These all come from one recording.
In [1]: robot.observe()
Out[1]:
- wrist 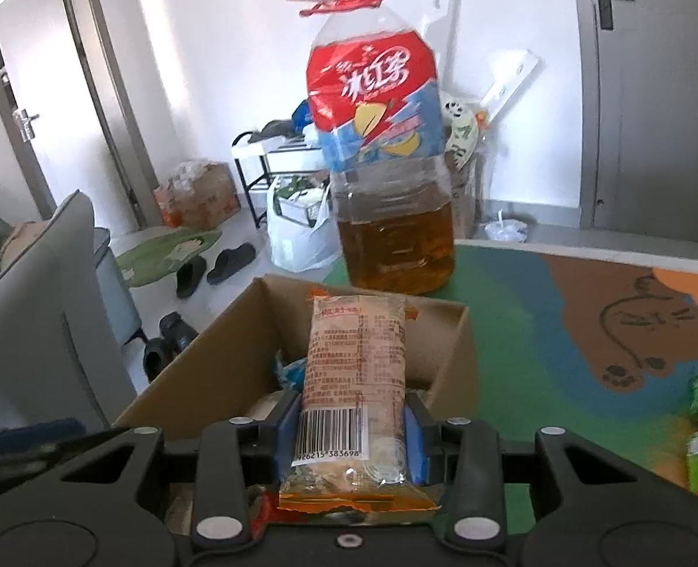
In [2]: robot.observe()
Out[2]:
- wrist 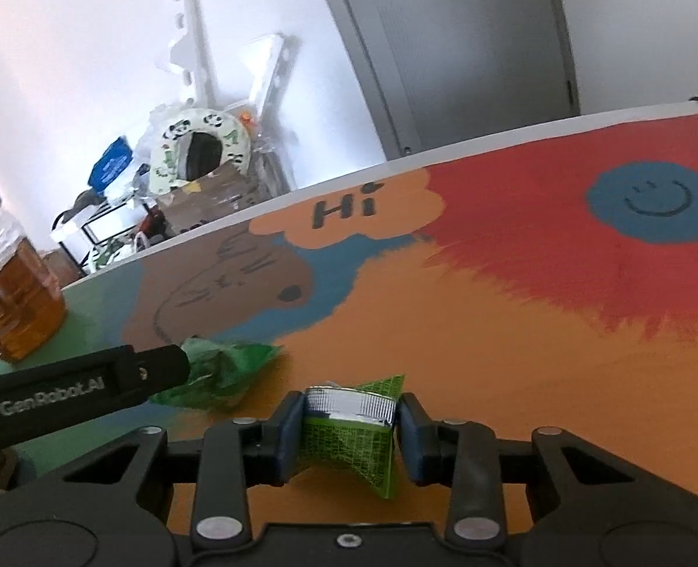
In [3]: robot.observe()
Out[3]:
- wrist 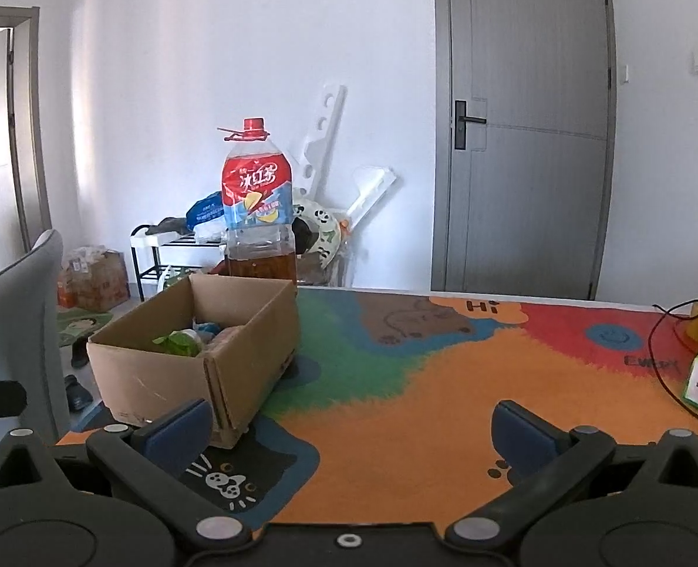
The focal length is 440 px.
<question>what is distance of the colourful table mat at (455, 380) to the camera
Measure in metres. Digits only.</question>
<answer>0.5</answer>
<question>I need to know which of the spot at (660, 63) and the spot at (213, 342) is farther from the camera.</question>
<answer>spot at (660, 63)</answer>
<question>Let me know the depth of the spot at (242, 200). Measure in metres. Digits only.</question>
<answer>0.6</answer>
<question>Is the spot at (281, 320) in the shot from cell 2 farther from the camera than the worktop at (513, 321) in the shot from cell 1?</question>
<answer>no</answer>
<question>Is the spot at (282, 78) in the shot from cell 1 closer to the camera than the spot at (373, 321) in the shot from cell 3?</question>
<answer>no</answer>
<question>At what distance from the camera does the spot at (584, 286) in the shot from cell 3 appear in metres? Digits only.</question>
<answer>2.0</answer>
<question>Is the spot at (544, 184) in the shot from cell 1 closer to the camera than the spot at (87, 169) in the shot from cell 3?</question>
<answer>yes</answer>
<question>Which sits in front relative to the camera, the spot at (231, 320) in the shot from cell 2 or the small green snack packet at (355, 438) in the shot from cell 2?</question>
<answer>small green snack packet at (355, 438) in the shot from cell 2</answer>
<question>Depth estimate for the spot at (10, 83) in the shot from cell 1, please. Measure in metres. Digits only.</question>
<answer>2.1</answer>
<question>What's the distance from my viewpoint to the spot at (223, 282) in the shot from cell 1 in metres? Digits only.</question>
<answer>2.0</answer>
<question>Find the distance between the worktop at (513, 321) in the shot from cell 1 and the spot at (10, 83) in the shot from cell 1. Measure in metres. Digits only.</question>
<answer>3.3</answer>
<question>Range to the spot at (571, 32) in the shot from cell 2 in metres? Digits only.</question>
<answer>1.3</answer>
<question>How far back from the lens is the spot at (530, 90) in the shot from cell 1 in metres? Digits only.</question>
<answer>1.5</answer>
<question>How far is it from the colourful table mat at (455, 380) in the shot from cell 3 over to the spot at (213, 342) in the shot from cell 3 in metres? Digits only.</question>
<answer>0.3</answer>
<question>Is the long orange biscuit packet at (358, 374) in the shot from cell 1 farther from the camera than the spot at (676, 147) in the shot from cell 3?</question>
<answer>no</answer>
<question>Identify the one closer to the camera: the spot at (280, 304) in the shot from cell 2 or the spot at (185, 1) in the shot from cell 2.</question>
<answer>spot at (280, 304) in the shot from cell 2</answer>
